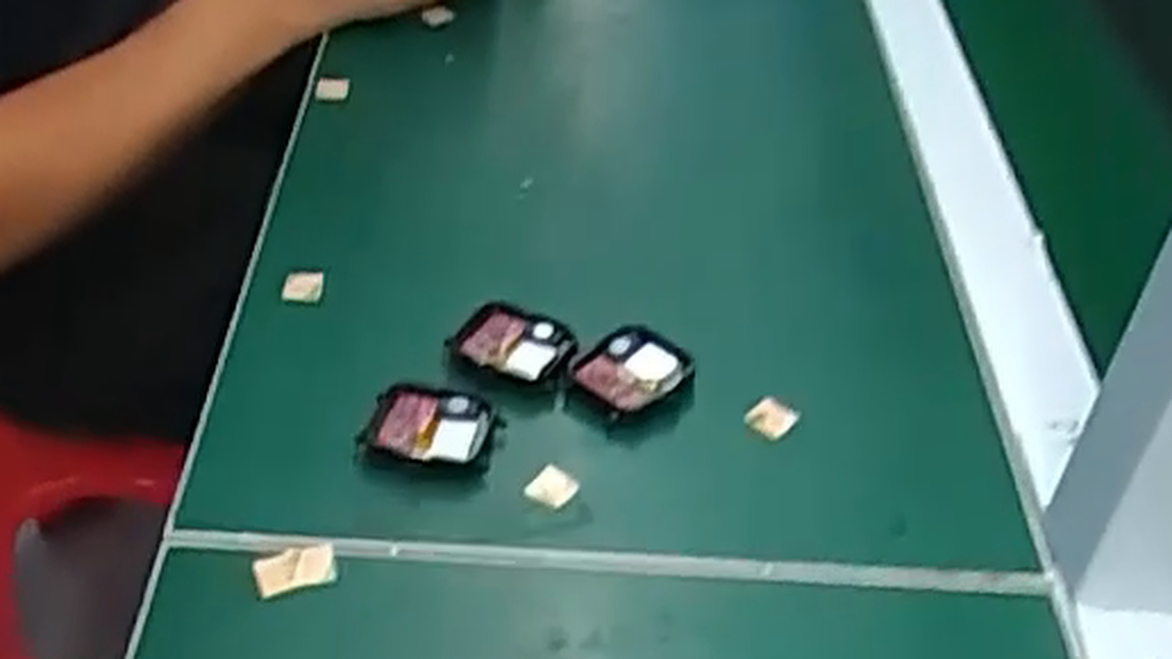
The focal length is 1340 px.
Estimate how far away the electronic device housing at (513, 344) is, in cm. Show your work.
Edge pixels: (459, 328), (566, 364)
Real span ≈ 4.4 cm
Apparent span = sqrt((566 - 459)^2 + (364 - 328)^2) = 113 px
Depth = focal length * real span / apparent span = 1340 * 4.4 / 113 = 52.2 cm
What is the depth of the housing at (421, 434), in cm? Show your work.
Edge pixels: (369, 417), (495, 441)
Real span ≈ 4.6 cm
Apparent span = sqrt((495 - 369)^2 + (441 - 417)^2) = 128 px
Depth = focal length * real span / apparent span = 1340 * 4.6 / 128 = 48.2 cm
